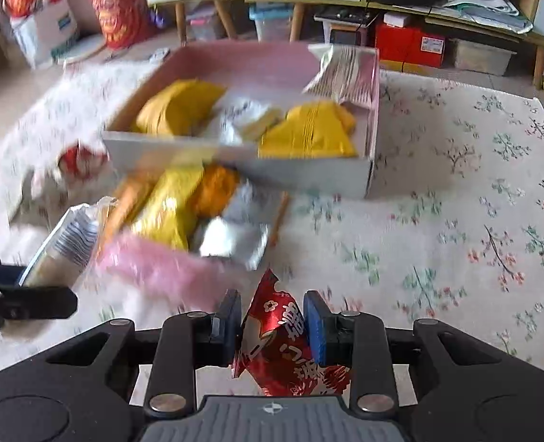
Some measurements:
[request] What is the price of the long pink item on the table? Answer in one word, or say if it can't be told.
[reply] unknown
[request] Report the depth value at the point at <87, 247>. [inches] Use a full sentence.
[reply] The distance between the lens and the point at <87, 247> is 6.8 inches.
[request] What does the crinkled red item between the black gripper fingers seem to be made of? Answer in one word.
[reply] foil
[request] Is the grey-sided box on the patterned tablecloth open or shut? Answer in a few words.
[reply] open at the top
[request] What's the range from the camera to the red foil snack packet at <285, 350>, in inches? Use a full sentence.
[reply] Relative to the camera, the red foil snack packet at <285, 350> sits at a depth of 4.6 inches.
